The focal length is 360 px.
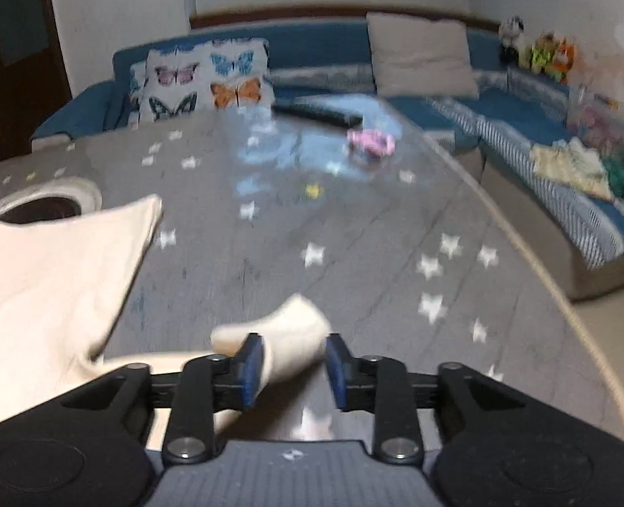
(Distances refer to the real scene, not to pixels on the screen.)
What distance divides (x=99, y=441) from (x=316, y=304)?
0.23 meters

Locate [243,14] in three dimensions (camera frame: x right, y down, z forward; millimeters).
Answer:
(-393, -1433, 1814)

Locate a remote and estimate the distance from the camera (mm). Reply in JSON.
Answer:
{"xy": [317, 113], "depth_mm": 558}

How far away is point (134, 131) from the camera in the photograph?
1.931 ft

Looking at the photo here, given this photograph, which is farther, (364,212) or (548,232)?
(548,232)

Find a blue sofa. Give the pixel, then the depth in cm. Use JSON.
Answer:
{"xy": [513, 120], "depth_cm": 146.9}

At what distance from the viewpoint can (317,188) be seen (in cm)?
40.4

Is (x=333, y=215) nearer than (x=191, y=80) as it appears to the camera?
Yes

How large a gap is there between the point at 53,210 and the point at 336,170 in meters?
0.39

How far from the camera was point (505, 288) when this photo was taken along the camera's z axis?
0.927 feet

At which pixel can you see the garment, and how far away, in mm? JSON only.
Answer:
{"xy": [24, 287], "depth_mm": 288}

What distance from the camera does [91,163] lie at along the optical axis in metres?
0.50

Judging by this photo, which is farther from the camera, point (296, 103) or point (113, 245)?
point (296, 103)

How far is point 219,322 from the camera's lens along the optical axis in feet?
0.86

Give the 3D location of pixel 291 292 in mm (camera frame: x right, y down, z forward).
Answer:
(-16, 31, 287)

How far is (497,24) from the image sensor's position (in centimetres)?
196.2

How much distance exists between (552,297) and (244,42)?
1.71 m

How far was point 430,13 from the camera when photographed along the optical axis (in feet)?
6.87

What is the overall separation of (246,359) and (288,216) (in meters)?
0.27

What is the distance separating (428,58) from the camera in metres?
1.68
